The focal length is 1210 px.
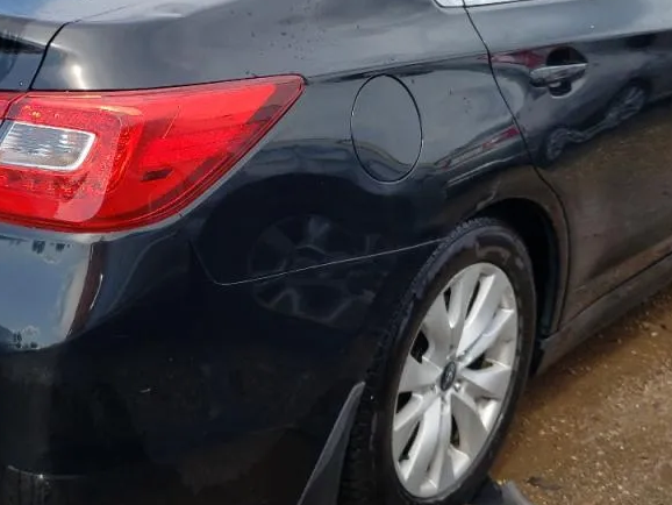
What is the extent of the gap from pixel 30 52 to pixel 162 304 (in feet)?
1.44

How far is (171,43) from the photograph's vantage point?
1890mm

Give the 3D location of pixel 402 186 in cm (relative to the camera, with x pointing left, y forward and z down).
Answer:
(-12, 223, -12)

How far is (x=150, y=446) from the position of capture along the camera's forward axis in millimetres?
1979

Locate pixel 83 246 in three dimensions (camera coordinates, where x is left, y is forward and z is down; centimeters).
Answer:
(38, 181, -1)

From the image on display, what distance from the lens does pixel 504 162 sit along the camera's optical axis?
2.49 metres

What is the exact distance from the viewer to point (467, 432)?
2.73 meters

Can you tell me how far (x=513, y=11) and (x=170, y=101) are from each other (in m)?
1.01

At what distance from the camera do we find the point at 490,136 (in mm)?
2443

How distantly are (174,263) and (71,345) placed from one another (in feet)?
0.67

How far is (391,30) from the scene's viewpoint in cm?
225

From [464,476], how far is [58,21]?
4.71 feet

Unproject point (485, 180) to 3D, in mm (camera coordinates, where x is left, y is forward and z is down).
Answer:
(-295, 2439, -144)

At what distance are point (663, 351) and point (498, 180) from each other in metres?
1.60

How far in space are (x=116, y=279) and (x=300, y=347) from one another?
424 mm

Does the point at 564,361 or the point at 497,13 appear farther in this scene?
the point at 564,361

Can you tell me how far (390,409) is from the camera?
240 cm

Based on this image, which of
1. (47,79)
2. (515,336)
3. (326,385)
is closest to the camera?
(47,79)

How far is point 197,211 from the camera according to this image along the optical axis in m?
1.90

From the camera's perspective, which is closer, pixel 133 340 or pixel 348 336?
pixel 133 340

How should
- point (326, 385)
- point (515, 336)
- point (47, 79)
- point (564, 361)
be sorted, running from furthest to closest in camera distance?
point (564, 361) > point (515, 336) > point (326, 385) > point (47, 79)

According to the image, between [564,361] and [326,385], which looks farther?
[564,361]

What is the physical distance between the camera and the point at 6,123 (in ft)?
5.92
